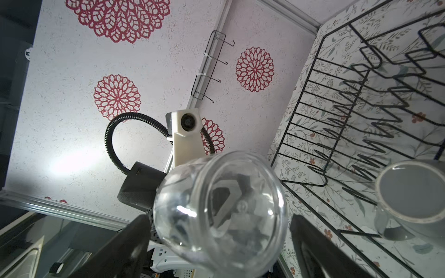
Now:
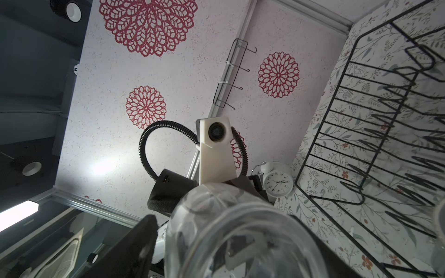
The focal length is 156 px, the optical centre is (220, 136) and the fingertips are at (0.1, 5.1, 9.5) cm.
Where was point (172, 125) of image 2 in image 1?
[139, 117]
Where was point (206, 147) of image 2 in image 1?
[179, 136]
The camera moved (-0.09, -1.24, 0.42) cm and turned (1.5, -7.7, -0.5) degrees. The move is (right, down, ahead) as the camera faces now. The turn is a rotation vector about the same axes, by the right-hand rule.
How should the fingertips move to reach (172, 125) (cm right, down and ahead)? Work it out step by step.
Match in image 1: (139, 117)
Lens distortion: small
With the camera's turn undone = (139, 117) rotated by (-1.5, 7.7, 0.5) degrees = (164, 122)
Shift in x = 164 − 172 = -8 px, too small to triangulate
Estimated depth ≈ 21.4 cm
Right of the camera ≈ -6.7 cm
Down from the camera ≈ -1.4 cm
From the fingertips = (right, down, depth) − fingertips = (-6.7, -1.4, 21.4) − (0.1, 5.1, 9.5) = (-6.8, -6.5, 11.9) cm
Would closing now pinch that exact spot? no
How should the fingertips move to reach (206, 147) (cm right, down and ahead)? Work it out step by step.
Match in image 1: (179, 136)
Lens distortion: small, but non-square pixels can throw off triangulation
Estimated depth ≈ 16.3 cm
Right of the camera = (x − centre x) × depth / focal length = (206 − 220) × 16.3 / 156 = -1.5 cm
Down from the camera = (y − centre y) × depth / focal length = (147 − 136) × 16.3 / 156 = 1.1 cm
From the fingertips = (right, down, depth) − fingertips = (-1.5, 1.1, 16.3) − (0.1, 5.1, 9.5) = (-1.6, -4.0, 6.8) cm
Would closing now pinch that exact spot? no
